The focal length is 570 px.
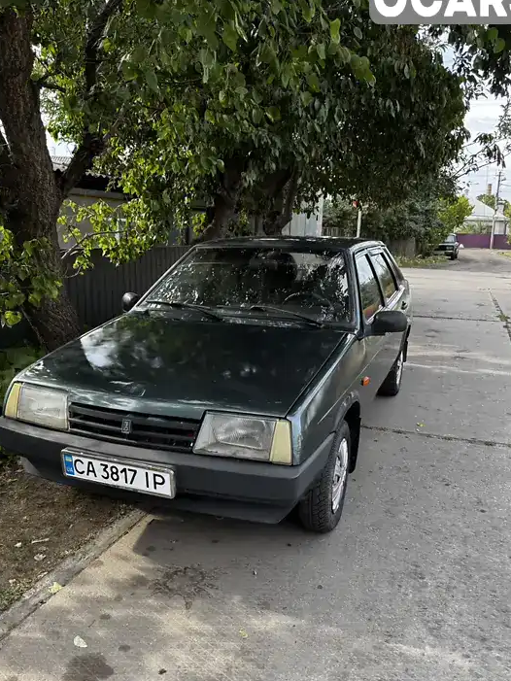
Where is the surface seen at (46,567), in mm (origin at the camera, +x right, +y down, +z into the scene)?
(-1041, 1131, 2831)

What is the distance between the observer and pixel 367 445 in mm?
4478

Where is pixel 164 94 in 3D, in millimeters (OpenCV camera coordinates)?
(-755, -2045, 4782)

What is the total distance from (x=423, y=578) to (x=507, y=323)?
29.2ft

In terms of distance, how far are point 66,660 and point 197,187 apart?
18.8ft

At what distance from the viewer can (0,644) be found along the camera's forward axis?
2307mm

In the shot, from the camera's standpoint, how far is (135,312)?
3.98 metres

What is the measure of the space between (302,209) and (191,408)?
12107 millimetres

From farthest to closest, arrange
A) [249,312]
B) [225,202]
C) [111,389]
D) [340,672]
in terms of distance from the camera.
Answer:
1. [225,202]
2. [249,312]
3. [111,389]
4. [340,672]

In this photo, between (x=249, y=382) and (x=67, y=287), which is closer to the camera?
(x=249, y=382)

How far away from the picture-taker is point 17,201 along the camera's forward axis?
14.5 ft

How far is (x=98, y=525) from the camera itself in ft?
10.5

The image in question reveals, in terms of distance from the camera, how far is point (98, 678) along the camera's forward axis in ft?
7.04

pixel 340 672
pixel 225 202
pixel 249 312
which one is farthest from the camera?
pixel 225 202

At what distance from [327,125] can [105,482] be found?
5.29 meters

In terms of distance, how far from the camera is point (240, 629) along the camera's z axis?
2.42 metres

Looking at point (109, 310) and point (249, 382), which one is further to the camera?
point (109, 310)

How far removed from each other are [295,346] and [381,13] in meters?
1.87

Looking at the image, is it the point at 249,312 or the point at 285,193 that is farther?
the point at 285,193

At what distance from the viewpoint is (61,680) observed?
2.13m

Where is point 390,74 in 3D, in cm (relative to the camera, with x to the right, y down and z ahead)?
(157, -310, 666)

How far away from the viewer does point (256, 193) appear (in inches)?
350

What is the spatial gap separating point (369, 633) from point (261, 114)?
360 cm
